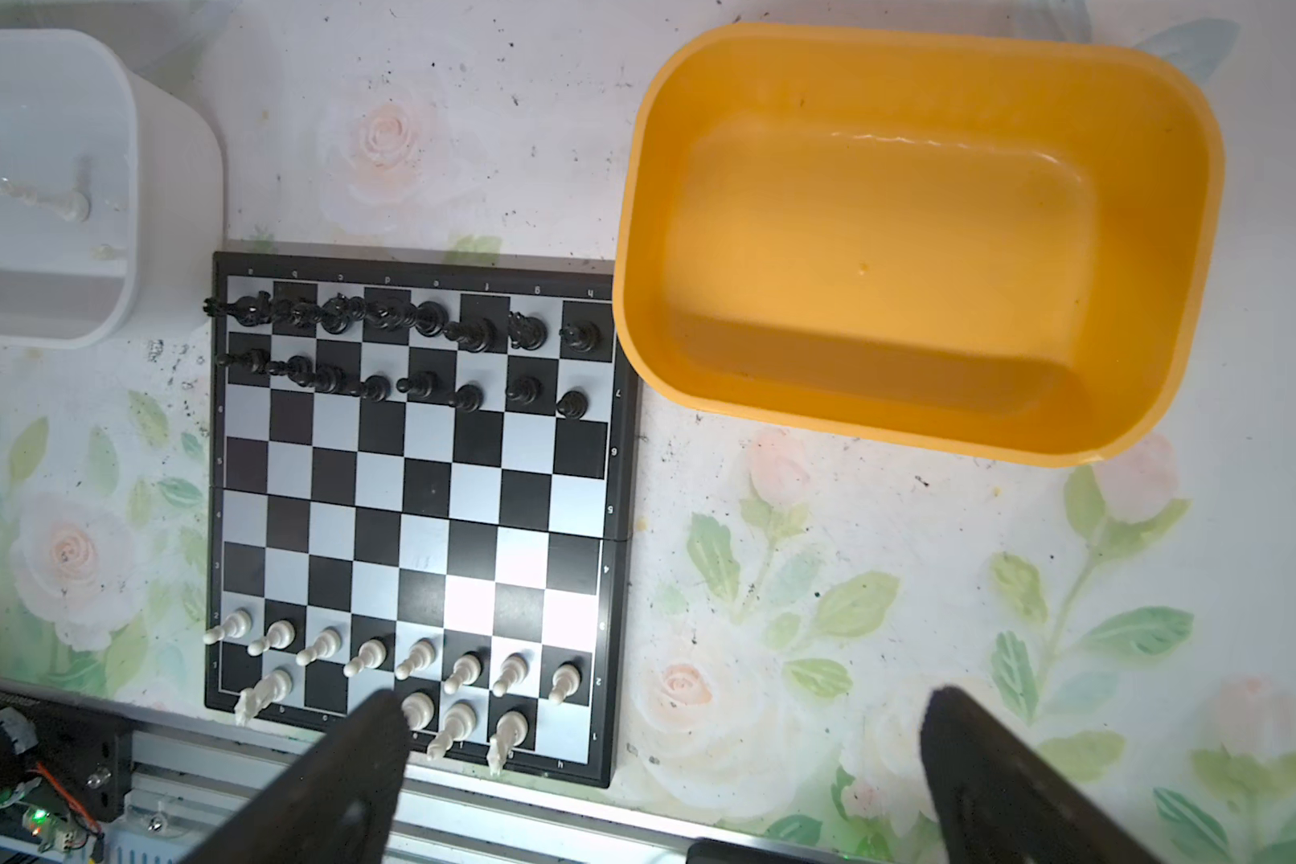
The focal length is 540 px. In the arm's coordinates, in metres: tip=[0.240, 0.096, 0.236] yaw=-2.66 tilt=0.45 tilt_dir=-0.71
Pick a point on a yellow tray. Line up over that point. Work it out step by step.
Yellow tray: pixel (918, 219)
Where the gripper would land: (728, 478)
Offset right in the picture: about 0.103 m
Offset up in the picture: about 0.136 m
Picture right, in the arm's axes = (cos(yaw), sin(yaw)) = (cos(-2.66), sin(-2.66)) = (-0.886, -0.463)
Picture up, in the arm's axes = (-sin(yaw), cos(yaw)) = (0.463, -0.886)
Move = offset right * picture right + offset up * picture up = 0.103 * (-0.886, -0.463) + 0.136 * (0.463, -0.886) = (-0.028, -0.168) m
Goal = tip + move = (0.240, 0.096) + (-0.028, -0.168) = (0.212, -0.072) m
Length of the move = sqrt((-0.028)^2 + (-0.168)^2) = 0.170 m
Lined up before moving (within 0.02 m)? 0.170 >= 0.02, so no
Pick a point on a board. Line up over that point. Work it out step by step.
Board: pixel (403, 520)
Where the gripper would land: (728, 478)
Offset right in the picture: about -0.198 m
Offset up in the picture: about -0.025 m
Picture right, in the arm's axes = (cos(yaw), sin(yaw)) = (cos(-2.66), sin(-2.66)) = (-0.886, -0.463)
Picture up, in the arm's axes = (-sin(yaw), cos(yaw)) = (0.463, -0.886)
Move = offset right * picture right + offset up * picture up = -0.198 * (-0.886, -0.463) + (-0.025) * (0.463, -0.886) = (0.164, 0.114) m
Goal = tip + move = (0.240, 0.096) + (0.164, 0.114) = (0.404, 0.210) m
Length of the move = sqrt(0.164^2 + 0.114^2) = 0.200 m
Lined up before moving (within 0.02 m)? 0.200 >= 0.02, so no
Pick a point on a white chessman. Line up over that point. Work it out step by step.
White chessman: pixel (511, 731)
Where the gripper would land: (728, 478)
Offset right in the picture: about -0.125 m
Offset up in the picture: about -0.137 m
Picture right, in the arm's axes = (cos(yaw), sin(yaw)) = (cos(-2.66), sin(-2.66)) = (-0.886, -0.463)
Picture up, in the arm's axes = (-sin(yaw), cos(yaw)) = (0.463, -0.886)
Move = offset right * picture right + offset up * picture up = -0.125 * (-0.886, -0.463) + (-0.137) * (0.463, -0.886) = (0.047, 0.179) m
Goal = tip + move = (0.240, 0.096) + (0.047, 0.179) = (0.287, 0.275) m
Length of the move = sqrt(0.047^2 + 0.179^2) = 0.185 m
Lined up before moving (within 0.02 m)? 0.185 >= 0.02, so no
